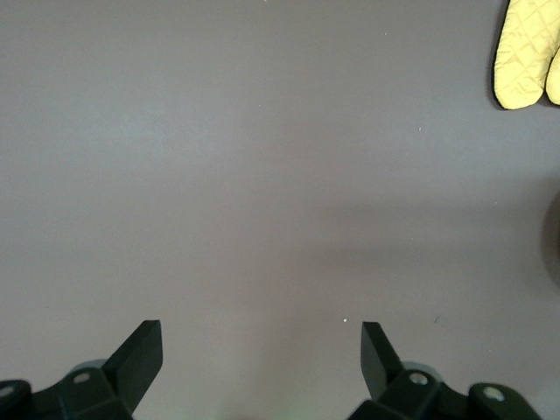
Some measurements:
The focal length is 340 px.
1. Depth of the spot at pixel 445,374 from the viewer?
Roughly 70.3 centimetres from the viewpoint.
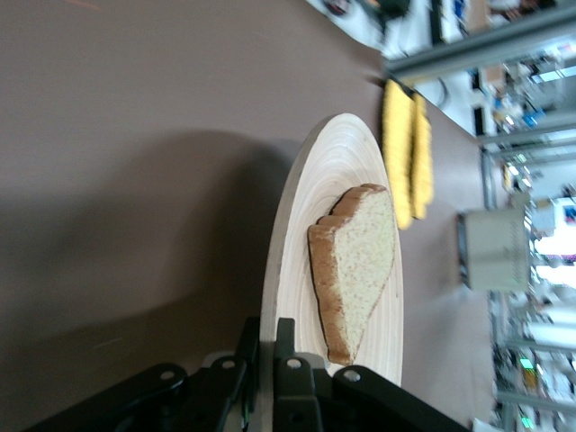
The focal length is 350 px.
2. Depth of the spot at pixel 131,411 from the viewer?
Roughly 9.5 centimetres from the viewpoint.
